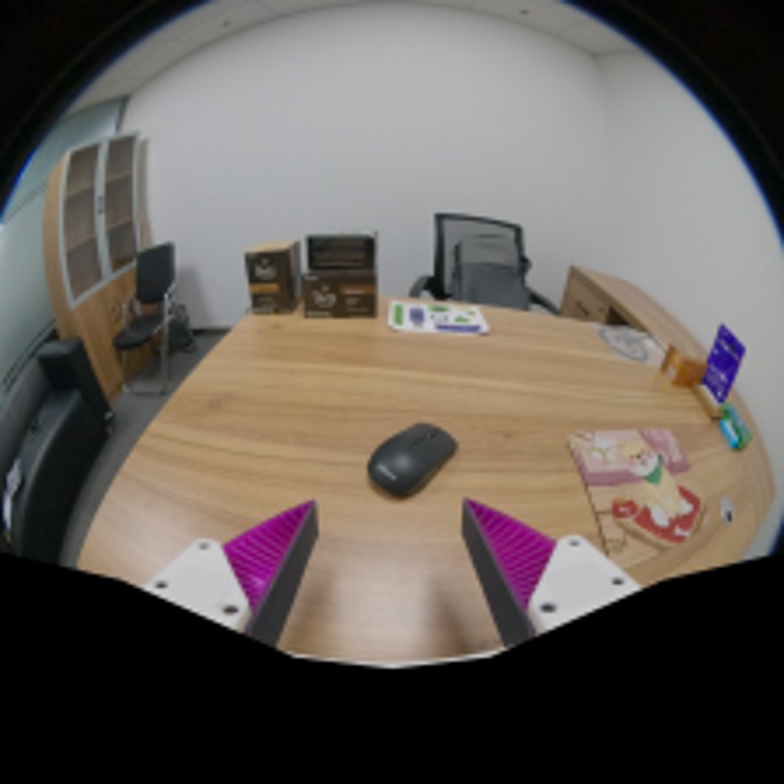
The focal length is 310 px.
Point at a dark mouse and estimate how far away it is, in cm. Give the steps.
Position in the image: (407, 460)
Opposite edges: (392, 438), (429, 475)
Span in pixels = √((429 - 392)² + (475 - 438)²) = 52 px
Actual span ≈ 5.4 cm
Distance = focal length × actual span / span in pixels = 310 × 5.4 / 52 = 32.2 cm
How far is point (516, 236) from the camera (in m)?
1.210
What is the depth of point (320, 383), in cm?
43.4
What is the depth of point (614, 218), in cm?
126.8
